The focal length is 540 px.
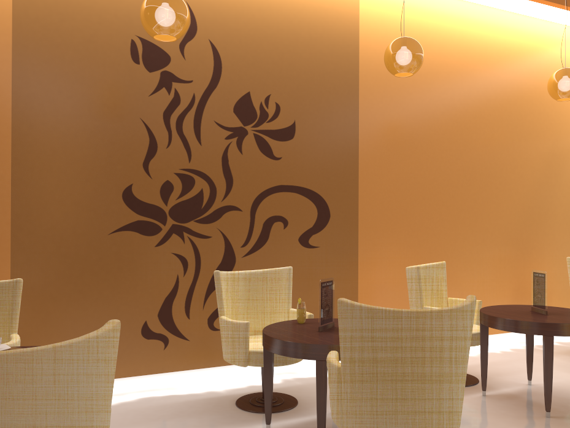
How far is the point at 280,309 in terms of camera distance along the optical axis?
447 cm

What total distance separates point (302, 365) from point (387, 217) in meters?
1.72

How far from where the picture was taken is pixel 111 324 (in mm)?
1978

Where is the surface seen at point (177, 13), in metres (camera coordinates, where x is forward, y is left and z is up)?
(3.24, 0.64, 1.18)

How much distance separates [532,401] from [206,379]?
106 inches

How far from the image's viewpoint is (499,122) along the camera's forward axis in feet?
20.7

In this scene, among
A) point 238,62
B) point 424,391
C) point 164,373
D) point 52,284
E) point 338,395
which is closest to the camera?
point 424,391

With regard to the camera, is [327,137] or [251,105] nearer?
[251,105]

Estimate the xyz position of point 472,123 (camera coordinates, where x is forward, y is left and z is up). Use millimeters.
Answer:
(6121, -2122, 1026)

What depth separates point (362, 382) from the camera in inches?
101

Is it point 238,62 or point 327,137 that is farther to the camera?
point 327,137

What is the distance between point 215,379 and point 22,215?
82.2 inches

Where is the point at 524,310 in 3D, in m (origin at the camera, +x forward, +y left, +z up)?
(4.36, -1.94, -0.78)

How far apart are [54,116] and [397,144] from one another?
10.8ft

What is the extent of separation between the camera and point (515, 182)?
252 inches

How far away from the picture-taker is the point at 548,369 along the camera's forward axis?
3.82m

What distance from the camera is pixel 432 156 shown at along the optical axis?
5.87 meters

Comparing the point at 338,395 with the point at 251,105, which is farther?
the point at 251,105

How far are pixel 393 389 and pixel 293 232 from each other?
2761 millimetres

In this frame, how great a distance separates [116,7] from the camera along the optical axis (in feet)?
14.8

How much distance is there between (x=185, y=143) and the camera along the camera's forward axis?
472cm

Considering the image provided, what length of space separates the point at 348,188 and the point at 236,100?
1.40 meters

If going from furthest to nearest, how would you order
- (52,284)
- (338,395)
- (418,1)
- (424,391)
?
(418,1)
(52,284)
(338,395)
(424,391)
